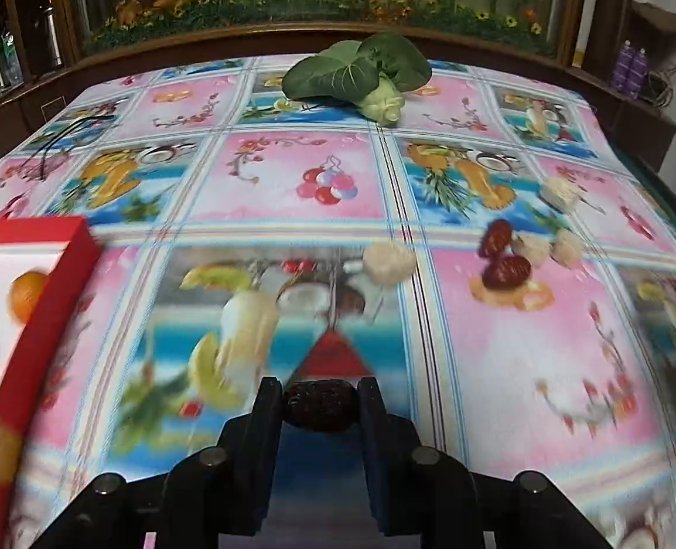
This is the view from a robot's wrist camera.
- please estimate depth for the surface at (x=587, y=81)
- about 91.7 centimetres
- Between the surface at (x=553, y=361) and the surface at (x=112, y=59), what's closest to the camera?
- the surface at (x=553, y=361)
- Could you check which is nearer to the camera, the surface at (x=483, y=399) or the surface at (x=391, y=483)?
- the surface at (x=391, y=483)
- Can you tell how far the surface at (x=555, y=391) is from the camera?
- about 13.8 centimetres
